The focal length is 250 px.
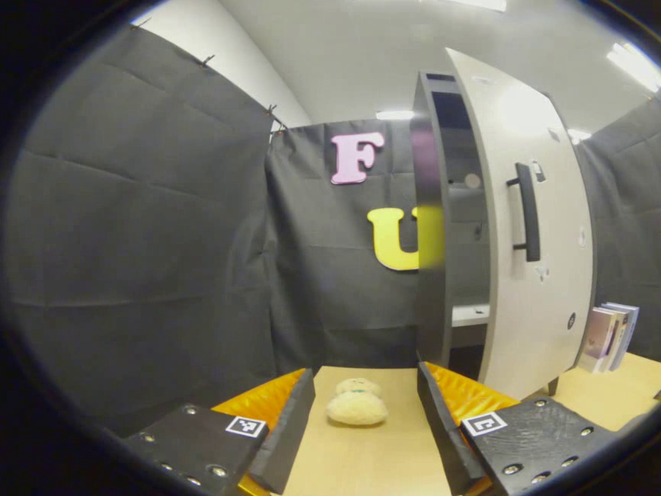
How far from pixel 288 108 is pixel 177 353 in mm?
2602

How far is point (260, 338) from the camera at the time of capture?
1.034 metres

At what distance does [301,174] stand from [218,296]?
2.688ft

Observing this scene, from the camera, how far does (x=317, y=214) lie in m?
1.192

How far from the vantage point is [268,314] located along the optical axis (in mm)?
1122

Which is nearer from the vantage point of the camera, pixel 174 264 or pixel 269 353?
pixel 174 264

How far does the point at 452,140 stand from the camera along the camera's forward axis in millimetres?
691

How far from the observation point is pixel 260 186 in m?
1.211

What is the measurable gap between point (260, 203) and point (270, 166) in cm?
25.7

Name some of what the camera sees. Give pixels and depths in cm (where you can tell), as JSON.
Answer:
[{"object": "shelf", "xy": [469, 315], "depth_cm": 42.3}, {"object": "cabinet door", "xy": [535, 222]}, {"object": "table", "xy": [375, 474]}, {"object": "small plush toy", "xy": [357, 403], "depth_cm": 47.5}]

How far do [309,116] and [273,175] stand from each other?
224.0 cm

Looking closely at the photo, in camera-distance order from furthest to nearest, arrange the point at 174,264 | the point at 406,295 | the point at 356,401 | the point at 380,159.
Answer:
the point at 380,159 → the point at 406,295 → the point at 174,264 → the point at 356,401

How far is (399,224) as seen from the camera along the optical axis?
1120 millimetres

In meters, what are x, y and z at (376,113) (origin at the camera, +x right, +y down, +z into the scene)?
(0.555, -1.999, 2.708)

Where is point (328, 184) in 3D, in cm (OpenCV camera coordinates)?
(-1.5, -37.5, 123.8)

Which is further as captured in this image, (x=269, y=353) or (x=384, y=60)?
(x=384, y=60)

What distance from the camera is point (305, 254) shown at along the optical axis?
1157 millimetres

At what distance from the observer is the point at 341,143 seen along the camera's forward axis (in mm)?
1276
